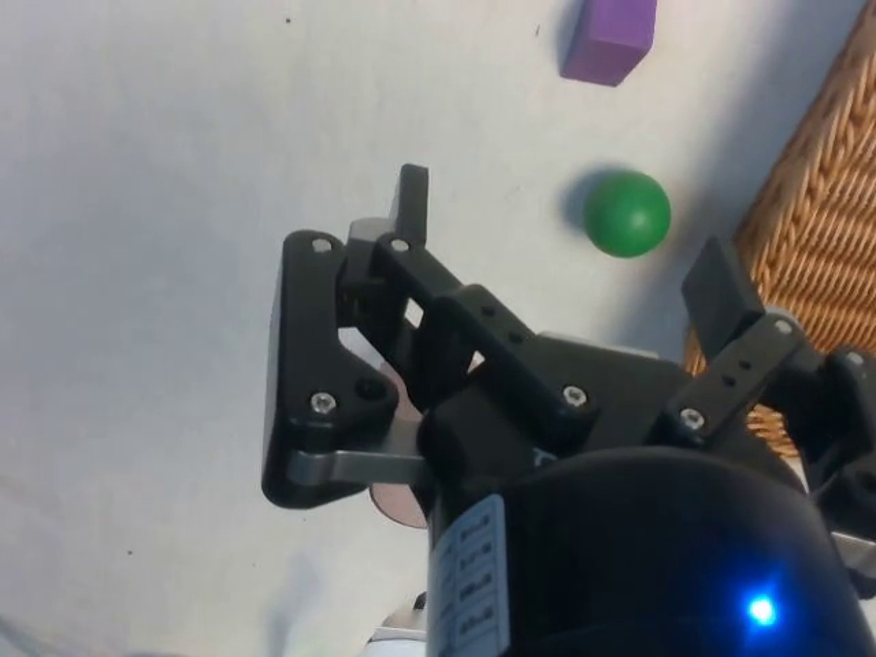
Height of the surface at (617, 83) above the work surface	0.0 centimeters
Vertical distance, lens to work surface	39.6 centimeters
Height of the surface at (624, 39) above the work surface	2.9 centimeters
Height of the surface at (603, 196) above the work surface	2.5 centimeters
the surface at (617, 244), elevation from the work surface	3.8 centimeters
